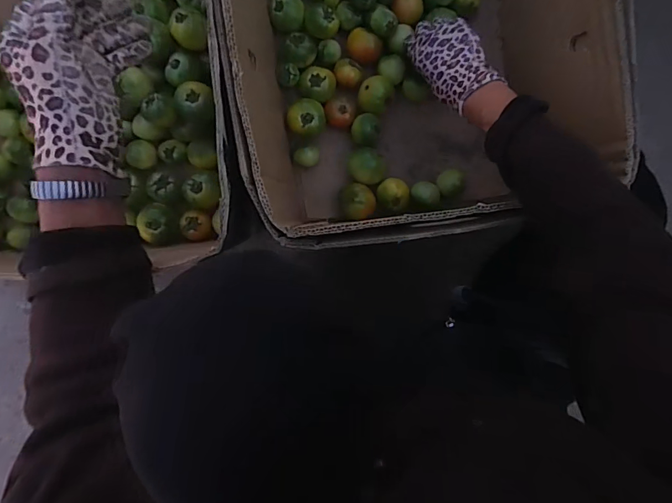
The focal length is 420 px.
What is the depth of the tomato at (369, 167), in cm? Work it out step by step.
Edge pixels: (367, 147), (367, 185)
Real size ≈ 5.0 cm
Apparent size = 185 - 147 = 38 px
Depth = focal length × real size / apparent size = 420 × 5.0 / 38 = 55.3 cm
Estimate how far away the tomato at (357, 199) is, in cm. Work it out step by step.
Edge pixels: (338, 201), (376, 201)
Real size ≈ 4.9 cm
Apparent size = 376 - 338 = 38 px
Depth = focal length × real size / apparent size = 420 × 4.9 / 38 = 54.2 cm
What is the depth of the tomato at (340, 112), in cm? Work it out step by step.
Edge pixels: (340, 95), (340, 130)
Real size ≈ 4.6 cm
Apparent size = 130 - 95 = 35 px
Depth = focal length × real size / apparent size = 420 × 4.6 / 35 = 55.2 cm
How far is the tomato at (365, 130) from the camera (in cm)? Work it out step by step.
Edge pixels: (366, 112), (365, 146)
Real size ≈ 4.5 cm
Apparent size = √((366 - 365)² + (146 - 112)²) = 34 px
Depth = focal length × real size / apparent size = 420 × 4.5 / 34 = 55.6 cm
